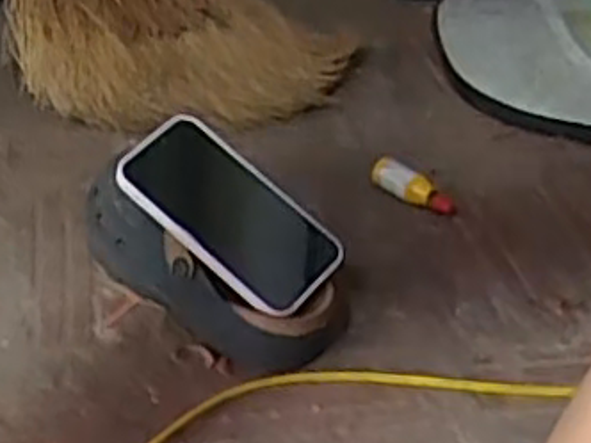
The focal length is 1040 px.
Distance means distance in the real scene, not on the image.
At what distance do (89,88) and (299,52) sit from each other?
205 millimetres

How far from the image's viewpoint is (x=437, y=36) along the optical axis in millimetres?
1035

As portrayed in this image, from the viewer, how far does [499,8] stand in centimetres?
102.0

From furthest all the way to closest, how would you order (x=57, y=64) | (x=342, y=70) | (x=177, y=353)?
1. (x=342, y=70)
2. (x=57, y=64)
3. (x=177, y=353)

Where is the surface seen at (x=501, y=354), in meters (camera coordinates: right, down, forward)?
(0.136, 0.089, 0.703)

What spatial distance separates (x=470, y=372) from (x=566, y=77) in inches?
13.93

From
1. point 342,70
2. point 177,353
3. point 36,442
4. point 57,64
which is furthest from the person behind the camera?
point 342,70

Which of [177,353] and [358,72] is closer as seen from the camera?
[177,353]

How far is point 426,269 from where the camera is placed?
76.7 centimetres

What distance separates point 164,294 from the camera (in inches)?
27.57

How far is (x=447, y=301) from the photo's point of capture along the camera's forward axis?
73.8 cm

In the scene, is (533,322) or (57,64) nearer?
(533,322)

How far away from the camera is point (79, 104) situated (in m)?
0.850

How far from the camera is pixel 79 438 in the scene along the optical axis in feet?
2.021

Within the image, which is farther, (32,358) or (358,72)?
(358,72)

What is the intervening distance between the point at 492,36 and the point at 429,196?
23.5 cm

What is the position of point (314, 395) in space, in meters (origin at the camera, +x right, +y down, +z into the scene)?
(0.011, 0.110, 0.658)

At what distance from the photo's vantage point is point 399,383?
674 millimetres

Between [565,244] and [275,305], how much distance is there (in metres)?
0.270

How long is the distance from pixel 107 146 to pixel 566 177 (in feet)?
1.258

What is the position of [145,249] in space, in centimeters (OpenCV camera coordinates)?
(-10.2, 1.9, 70.0)

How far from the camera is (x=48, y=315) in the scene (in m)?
0.699

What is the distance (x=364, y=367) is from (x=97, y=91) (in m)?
0.335
